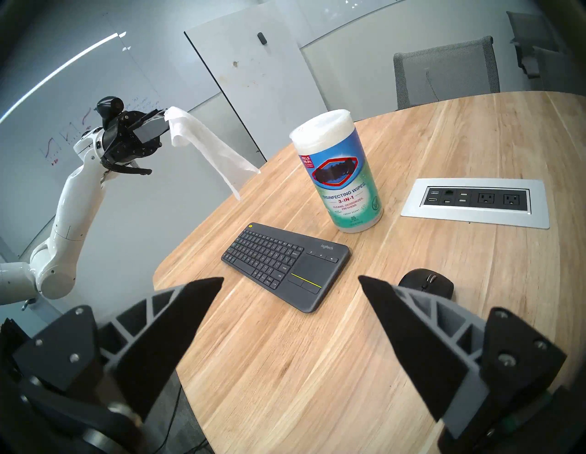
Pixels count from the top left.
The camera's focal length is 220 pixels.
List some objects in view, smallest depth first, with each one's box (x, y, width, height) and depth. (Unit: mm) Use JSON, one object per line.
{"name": "black computer mouse", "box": [398, 268, 56, 31], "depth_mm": 264}
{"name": "power outlet panel", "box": [423, 187, 105, 25], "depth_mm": 331}
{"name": "disinfecting wipes canister", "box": [290, 110, 93, 123], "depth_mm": 336}
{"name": "black keyboard", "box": [222, 223, 128, 89], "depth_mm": 416}
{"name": "gray mesh chair", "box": [393, 36, 107, 73], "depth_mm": 672}
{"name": "whiteboard", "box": [186, 2, 141, 157], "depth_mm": 1974}
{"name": "whiteboard", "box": [273, 0, 129, 48], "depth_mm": 2167}

